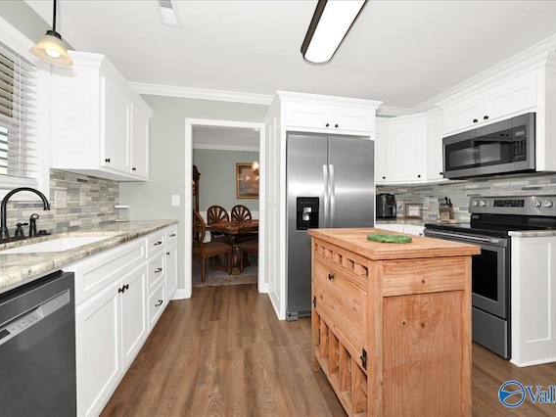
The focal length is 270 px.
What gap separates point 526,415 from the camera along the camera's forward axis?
141 centimetres

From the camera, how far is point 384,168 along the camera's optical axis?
11.3 feet

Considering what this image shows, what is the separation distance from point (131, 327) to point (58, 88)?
5.77 feet

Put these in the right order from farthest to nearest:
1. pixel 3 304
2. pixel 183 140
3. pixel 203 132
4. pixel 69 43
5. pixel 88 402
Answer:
pixel 203 132
pixel 183 140
pixel 69 43
pixel 88 402
pixel 3 304

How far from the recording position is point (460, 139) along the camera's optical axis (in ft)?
8.41

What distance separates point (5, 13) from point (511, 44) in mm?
3676

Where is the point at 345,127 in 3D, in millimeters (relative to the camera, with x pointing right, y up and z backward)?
(710, 849, -2793)

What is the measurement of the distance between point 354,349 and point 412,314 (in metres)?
0.31

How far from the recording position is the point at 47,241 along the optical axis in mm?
1739

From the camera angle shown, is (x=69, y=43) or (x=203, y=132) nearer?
(x=69, y=43)

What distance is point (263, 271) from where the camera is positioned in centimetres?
346

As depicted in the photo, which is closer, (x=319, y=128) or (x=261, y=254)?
(x=319, y=128)

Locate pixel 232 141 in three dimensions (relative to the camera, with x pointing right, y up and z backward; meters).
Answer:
(-0.98, 1.47, -5.90)

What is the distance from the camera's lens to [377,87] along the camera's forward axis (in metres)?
3.12

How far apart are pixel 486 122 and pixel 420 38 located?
3.10 feet

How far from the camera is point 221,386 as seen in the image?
5.54 ft

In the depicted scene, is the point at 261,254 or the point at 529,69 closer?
the point at 529,69

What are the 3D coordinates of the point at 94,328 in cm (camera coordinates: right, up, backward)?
(-87, -57, -130)

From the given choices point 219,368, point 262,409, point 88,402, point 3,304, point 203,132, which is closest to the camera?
point 3,304

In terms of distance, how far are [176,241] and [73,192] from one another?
3.75ft

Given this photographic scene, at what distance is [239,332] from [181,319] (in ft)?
2.17

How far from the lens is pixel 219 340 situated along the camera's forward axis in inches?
88.7

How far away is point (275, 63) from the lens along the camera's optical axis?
8.45ft
